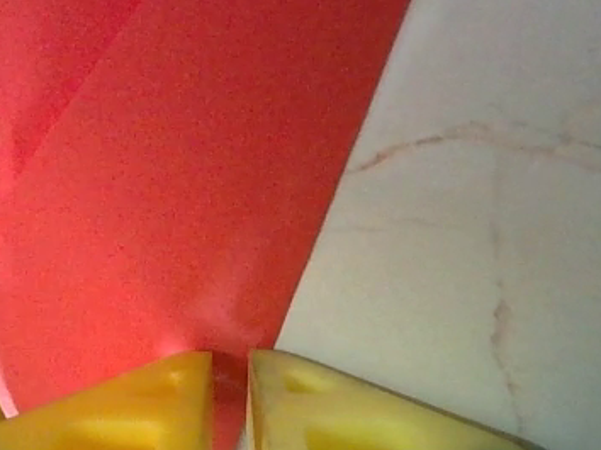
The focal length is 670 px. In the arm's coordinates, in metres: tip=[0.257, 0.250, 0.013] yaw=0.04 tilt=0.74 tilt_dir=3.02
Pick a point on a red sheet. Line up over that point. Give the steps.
Red sheet: pixel (151, 235)
Where the gripper would land: (231, 384)
Error right in the image ~ -0.010 m
Error up in the image ~ 0.022 m
Image right, in the arm's axes = (cos(yaw), sin(yaw)) = (cos(0.04), sin(0.04)) = (0.999, 0.040)
Image up, in the arm's axes = (-sin(yaw), cos(yaw)) = (-0.040, 0.999)
Move = error right * image right + error up * image up = -0.010 * (0.999, 0.040) + 0.022 * (-0.040, 0.999) = (-0.011, 0.022) m
New position = tip + move = (0.257, 0.250) + (-0.011, 0.022) = (0.246, 0.272) m
Length of the move = sqrt((-0.011)**2 + 0.022**2) = 0.025 m
Lined up before the move (within 0.02 m)? 0.025 >= 0.02, so no
